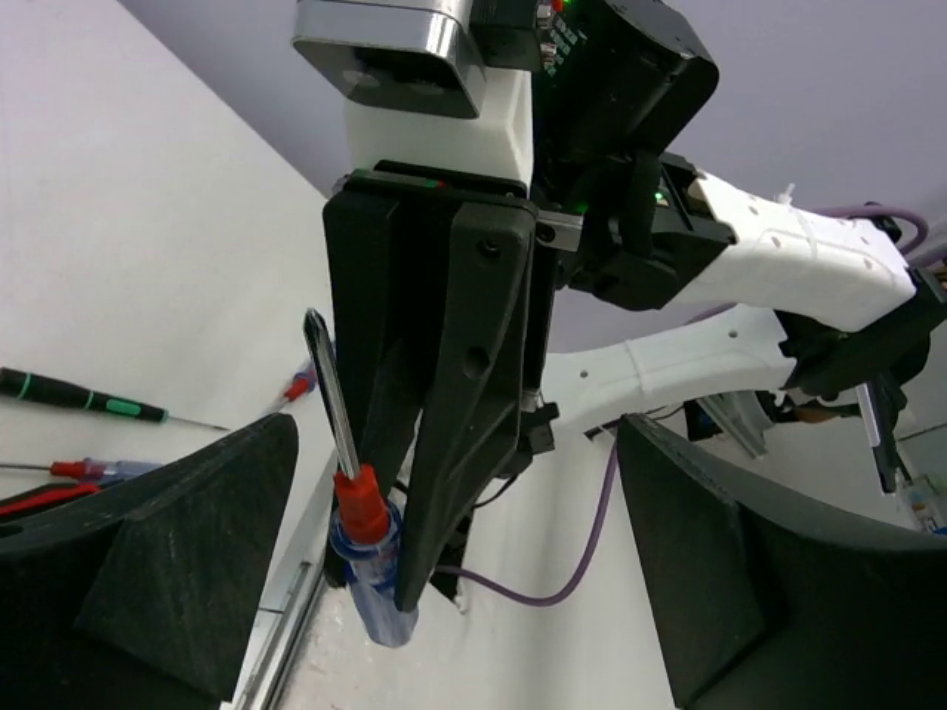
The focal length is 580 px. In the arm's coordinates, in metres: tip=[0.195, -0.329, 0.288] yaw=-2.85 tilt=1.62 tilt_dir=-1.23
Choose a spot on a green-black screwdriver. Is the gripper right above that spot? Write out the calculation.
Green-black screwdriver: at (21, 385)
Going straight down, the gripper lands at: (68, 667)
Error right in the picture ≈ -0.090 m
Error up in the picture ≈ 0.131 m
Picture right, in the arm's axes = (cos(yaw), sin(yaw)) = (cos(-2.85), sin(-2.85)) = (-0.958, -0.287)
Picture up, in the arm's axes = (-sin(yaw), cos(yaw)) = (0.287, -0.958)
Move = error right · picture right + error up · picture up = -0.090 · (-0.958, -0.287) + 0.131 · (0.287, -0.958) = (0.124, -0.100) m
Target = tip + move = (0.195, -0.329) + (0.124, -0.100) = (0.319, -0.429) m
Length of the move = √(0.124² + (-0.100)²) = 0.159 m
Lined up (within 0.02 m)? 0.159 ≥ 0.02, so no
